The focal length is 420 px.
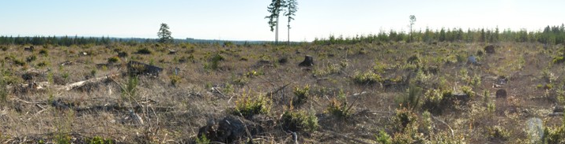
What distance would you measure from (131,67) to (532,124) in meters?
10.5

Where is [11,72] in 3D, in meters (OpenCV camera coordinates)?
(-7.21, 0.00, 12.23)

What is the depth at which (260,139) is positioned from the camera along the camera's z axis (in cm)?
544

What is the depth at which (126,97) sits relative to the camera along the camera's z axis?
7.50 m

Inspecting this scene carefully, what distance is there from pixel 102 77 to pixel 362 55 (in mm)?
12269

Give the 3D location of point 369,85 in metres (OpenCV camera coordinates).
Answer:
(2.25, 0.35, 10.73)

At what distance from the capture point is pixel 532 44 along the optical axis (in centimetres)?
2497

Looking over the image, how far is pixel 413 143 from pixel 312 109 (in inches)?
62.2

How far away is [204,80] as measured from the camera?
11.9 meters

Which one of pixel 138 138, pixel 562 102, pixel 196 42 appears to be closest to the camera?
pixel 138 138

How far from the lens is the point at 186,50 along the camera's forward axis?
2504cm

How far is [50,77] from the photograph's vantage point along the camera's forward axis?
10330mm

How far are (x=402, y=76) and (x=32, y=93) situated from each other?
862 cm

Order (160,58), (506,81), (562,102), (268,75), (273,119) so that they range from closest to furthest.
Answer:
(273,119), (562,102), (506,81), (268,75), (160,58)

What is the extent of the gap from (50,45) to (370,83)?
2496 cm

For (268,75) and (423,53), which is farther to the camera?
(423,53)

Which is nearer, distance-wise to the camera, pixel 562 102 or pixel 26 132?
pixel 26 132

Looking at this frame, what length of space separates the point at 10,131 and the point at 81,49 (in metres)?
20.3

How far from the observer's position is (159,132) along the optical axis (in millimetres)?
5618

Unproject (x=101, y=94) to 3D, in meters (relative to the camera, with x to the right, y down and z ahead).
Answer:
(-3.39, 0.43, 8.44)

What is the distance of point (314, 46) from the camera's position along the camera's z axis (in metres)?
26.7

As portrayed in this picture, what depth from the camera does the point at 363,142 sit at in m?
5.33

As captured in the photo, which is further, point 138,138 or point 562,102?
point 562,102
